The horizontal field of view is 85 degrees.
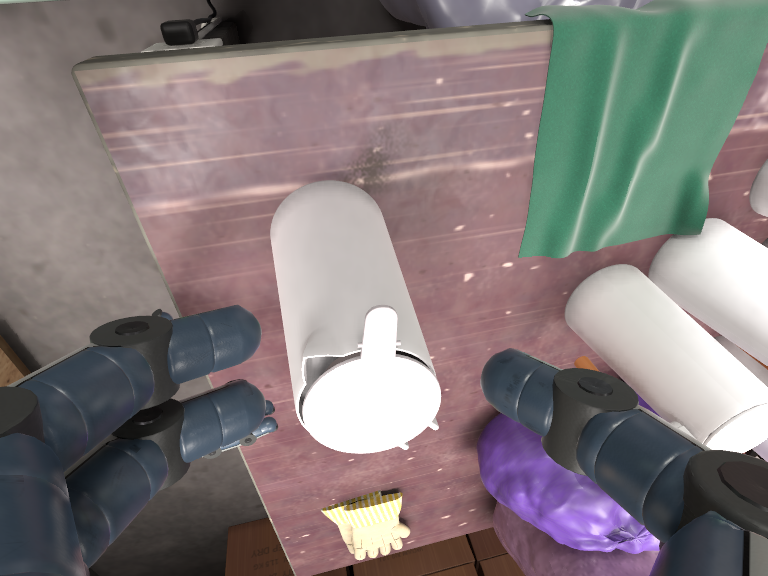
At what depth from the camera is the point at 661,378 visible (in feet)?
1.65

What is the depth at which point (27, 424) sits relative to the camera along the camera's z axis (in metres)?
0.06

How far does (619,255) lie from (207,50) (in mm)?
577

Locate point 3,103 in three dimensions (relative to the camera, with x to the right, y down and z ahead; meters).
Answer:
(-0.829, -0.402, 0.918)

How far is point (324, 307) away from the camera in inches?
11.88

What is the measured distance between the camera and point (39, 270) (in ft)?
3.76

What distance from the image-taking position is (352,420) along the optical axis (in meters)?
0.29

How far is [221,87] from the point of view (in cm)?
38.0

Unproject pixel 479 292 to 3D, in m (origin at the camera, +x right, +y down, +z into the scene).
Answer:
(0.135, 0.006, 0.594)

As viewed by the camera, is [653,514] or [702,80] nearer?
[653,514]

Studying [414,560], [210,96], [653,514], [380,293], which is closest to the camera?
[653,514]

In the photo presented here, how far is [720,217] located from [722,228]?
3.8 cm

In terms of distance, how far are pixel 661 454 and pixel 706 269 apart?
616mm

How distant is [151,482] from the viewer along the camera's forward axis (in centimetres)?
9.3

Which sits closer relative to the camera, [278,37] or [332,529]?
[332,529]

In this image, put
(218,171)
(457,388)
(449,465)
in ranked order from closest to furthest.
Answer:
1. (218,171)
2. (457,388)
3. (449,465)

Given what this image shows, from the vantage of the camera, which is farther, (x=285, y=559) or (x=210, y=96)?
(x=285, y=559)

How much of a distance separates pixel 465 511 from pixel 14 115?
1.36 meters

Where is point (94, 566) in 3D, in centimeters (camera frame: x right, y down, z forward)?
(-139.9, 134.5, 203.5)

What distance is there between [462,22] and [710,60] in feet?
0.91

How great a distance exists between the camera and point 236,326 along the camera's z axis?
10.5 cm

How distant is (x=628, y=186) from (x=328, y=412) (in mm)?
470

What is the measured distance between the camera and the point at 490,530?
201.9 cm
